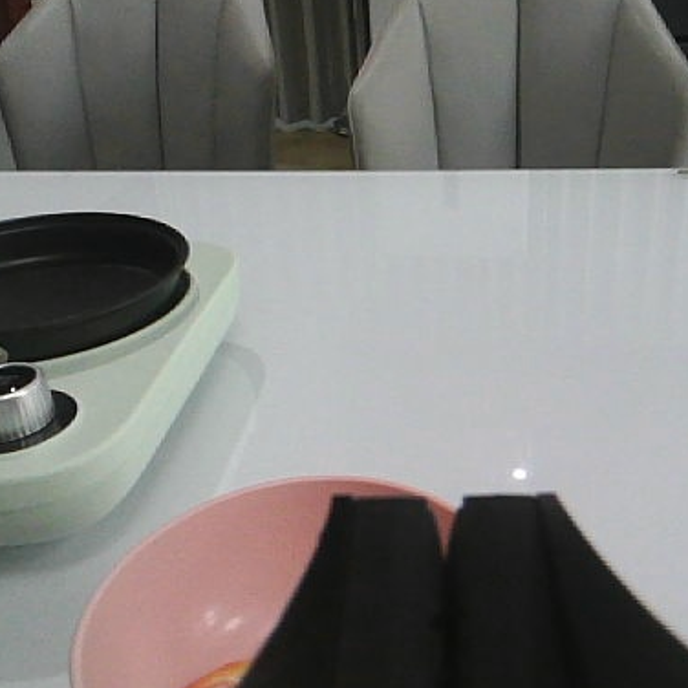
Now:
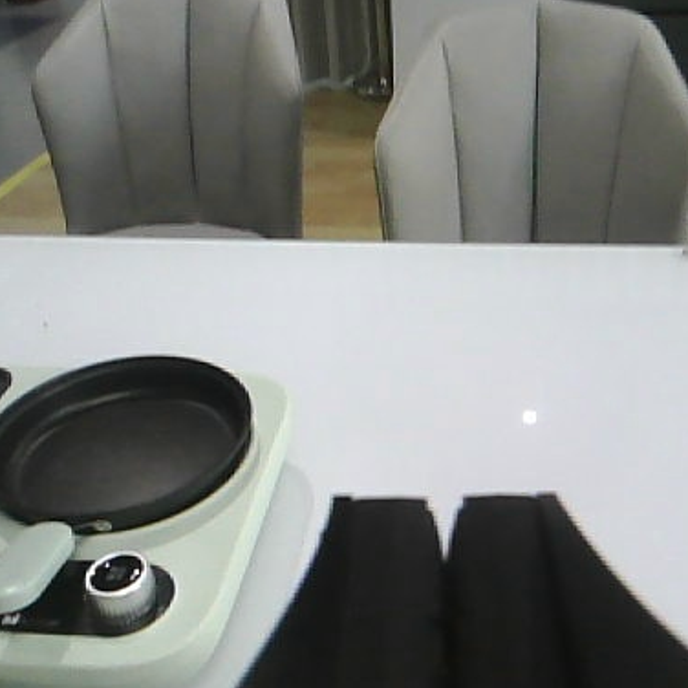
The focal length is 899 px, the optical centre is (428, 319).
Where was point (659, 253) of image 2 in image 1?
[653, 173]
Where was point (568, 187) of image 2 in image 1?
[552, 154]
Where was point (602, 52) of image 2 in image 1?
[585, 9]
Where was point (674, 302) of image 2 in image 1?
[672, 208]
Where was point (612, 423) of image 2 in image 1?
[608, 304]
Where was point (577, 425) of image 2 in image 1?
[569, 306]
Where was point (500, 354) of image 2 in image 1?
[481, 251]
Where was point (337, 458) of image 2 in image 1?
[294, 338]
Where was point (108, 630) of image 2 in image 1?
out of view
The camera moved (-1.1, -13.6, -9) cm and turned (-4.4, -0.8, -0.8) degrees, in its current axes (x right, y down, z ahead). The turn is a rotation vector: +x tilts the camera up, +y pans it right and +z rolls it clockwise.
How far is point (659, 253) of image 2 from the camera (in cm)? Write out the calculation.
Same point in image 1: (653, 173)
Lens distortion: small
With the camera's turn undone = (653, 173) rotated by (4.4, 0.8, 0.8) degrees = (673, 104)
Shift in y = 104 − 253 = -149 px
Pixels from centre = 104 − 319 = -215 px
Depth = (focal length × move down − pixels from centre × move ahead) ÷ shift = (899 × (-13.6) − (-215) × (-9)) ÷ (-149) = (-12226.4 − 1935) ÷ (-149) = -14161.4 ÷ (-149) = 95.0 cm
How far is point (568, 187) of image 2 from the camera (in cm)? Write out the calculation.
Same point in image 1: (552, 154)
Lens distortion: small
With the camera's turn undone = (552, 154) rotated by (4.4, 0.8, 0.8) degrees = (570, 83)
Shift in y = 83 − 187 = -104 px
Pixels from centre = 83 − 319 = -236 px
Depth = (focal length × move down − pixels from centre × move ahead) ÷ shift = (899 × (-13.6) − (-236) × (-9)) ÷ (-104) = (-12226.4 − 2124) ÷ (-104) = -14350.4 ÷ (-104) = 138.0 cm
